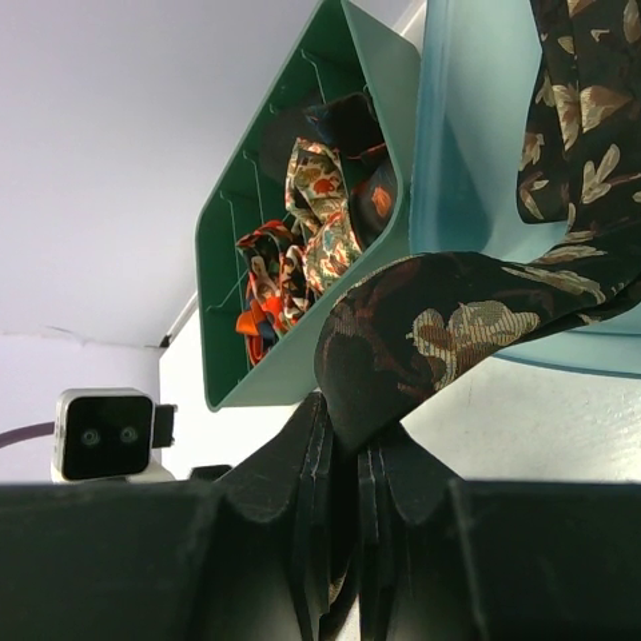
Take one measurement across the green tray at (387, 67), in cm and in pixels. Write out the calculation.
Physical size ≈ 34.3 cm
Edges: (207, 403), (410, 44)
Apparent size = √((410 - 207)² + (403 - 44)²) = 412 px
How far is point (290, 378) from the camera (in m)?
0.44
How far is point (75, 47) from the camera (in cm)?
44.1
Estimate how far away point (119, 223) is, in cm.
64.4
